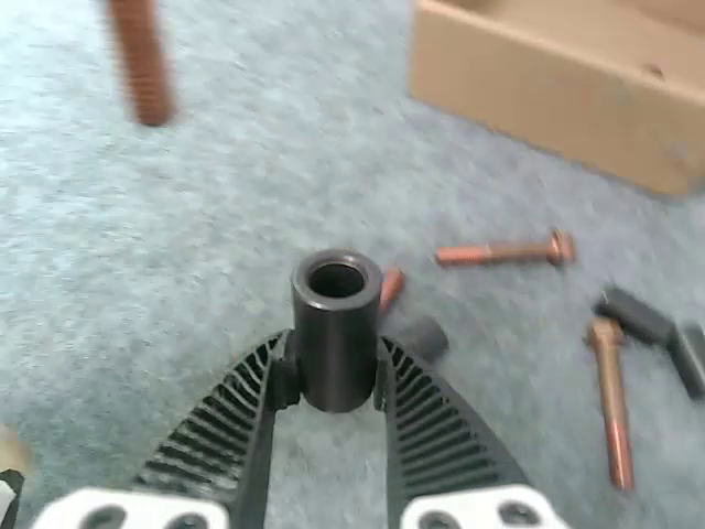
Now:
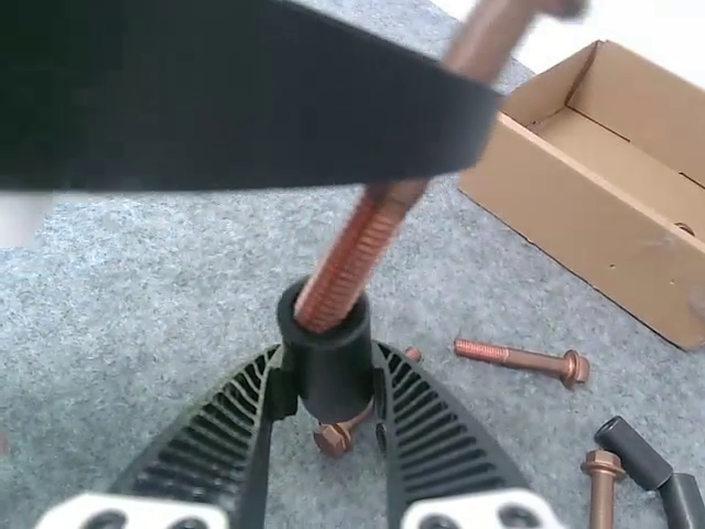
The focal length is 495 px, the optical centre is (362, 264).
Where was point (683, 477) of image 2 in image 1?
[685, 326]
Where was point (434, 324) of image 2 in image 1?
[411, 240]
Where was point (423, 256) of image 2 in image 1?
[387, 174]
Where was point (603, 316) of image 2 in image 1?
[582, 187]
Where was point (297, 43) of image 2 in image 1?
moved
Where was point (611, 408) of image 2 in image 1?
[606, 276]
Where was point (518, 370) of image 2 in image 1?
[504, 264]
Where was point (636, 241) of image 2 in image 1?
[597, 100]
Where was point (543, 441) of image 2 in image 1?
[542, 327]
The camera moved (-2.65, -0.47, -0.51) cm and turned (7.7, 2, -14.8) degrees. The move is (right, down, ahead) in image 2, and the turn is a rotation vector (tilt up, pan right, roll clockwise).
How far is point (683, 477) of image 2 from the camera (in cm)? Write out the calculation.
Same point in image 1: (685, 326)
Lens distortion: small
With the camera's turn undone = (685, 326) rotated by (-7.7, -2, 14.8) degrees = (637, 473)
Shift in x = 637 - 683 = -46 px
Pixels from centre = 637 - 362 = 275 px
Depth = (focal length * move right - pixels from centre * move ahead) / shift = (495 * (-2.65) - 275 * (-0.51)) / (-46) = (-1311.75 - (-140.25)) / (-46) = -1171.5 / (-46) = 25.5 cm
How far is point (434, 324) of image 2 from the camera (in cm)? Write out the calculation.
Same point in image 1: (411, 240)
Lens distortion: small
With the camera's turn undone = (411, 240) rotated by (-7.7, -2, 14.8) degrees = (390, 317)
Shift in x = 390 - 434 = -44 px
Pixels from centre = 390 - 362 = 28 px
Depth = (focal length * move right - pixels from centre * move ahead) / shift = (495 * (-2.65) - 28 * (-0.51)) / (-44) = (-1311.75 - (-14.28)) / (-44) = -1297.47 / (-44) = 29.5 cm
